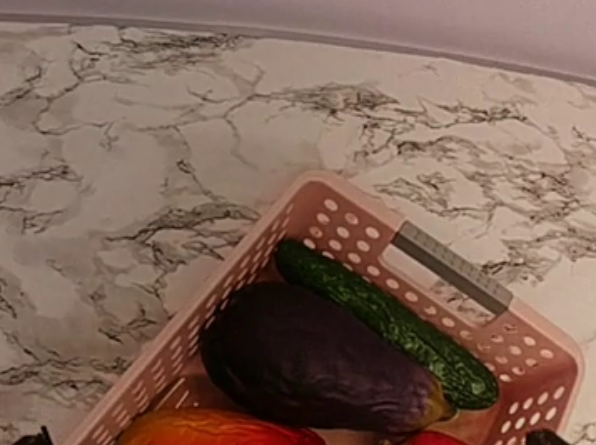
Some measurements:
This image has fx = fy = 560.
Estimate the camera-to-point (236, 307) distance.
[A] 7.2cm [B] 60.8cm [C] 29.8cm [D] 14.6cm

C

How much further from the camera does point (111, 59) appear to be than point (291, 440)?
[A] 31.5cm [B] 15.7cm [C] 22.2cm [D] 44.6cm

B

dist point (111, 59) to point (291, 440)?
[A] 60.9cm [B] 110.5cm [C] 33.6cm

C

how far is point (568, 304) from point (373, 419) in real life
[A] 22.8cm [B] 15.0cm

A

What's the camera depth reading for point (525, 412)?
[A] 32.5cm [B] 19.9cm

A

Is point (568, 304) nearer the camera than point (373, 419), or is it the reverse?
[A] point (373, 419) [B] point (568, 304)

A

